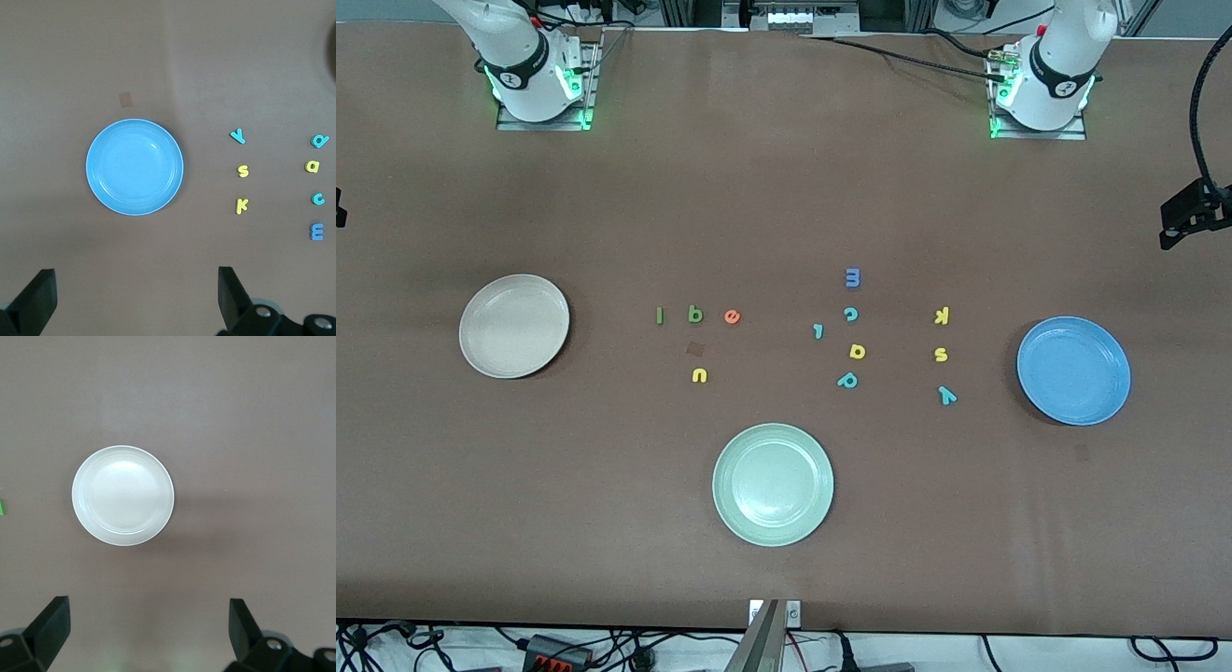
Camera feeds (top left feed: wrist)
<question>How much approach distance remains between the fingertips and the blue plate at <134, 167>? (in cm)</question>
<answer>41.4 centimeters</answer>
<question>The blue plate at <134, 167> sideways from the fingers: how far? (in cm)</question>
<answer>3.4 centimeters to the left</answer>
